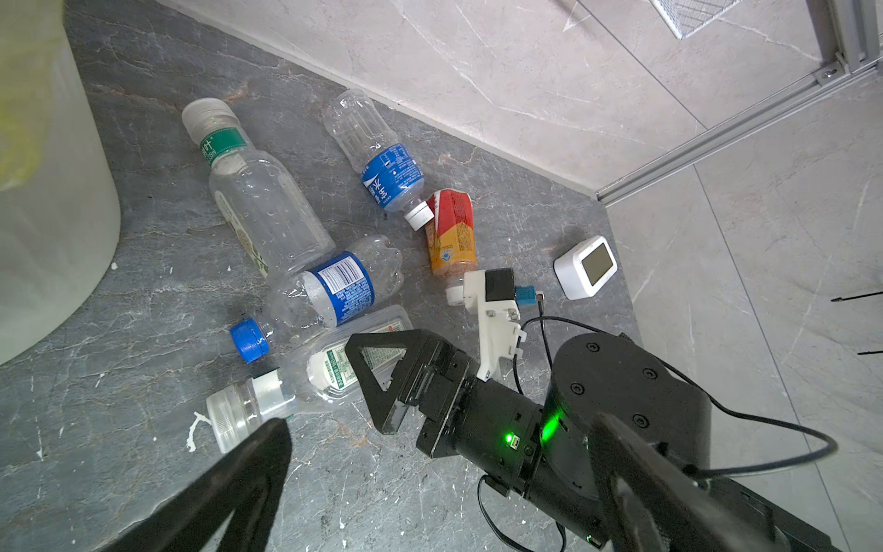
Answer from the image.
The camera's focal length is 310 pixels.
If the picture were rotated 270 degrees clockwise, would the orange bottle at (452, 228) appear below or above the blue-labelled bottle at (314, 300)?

Above

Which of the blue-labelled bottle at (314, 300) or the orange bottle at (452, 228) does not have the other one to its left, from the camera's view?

The blue-labelled bottle

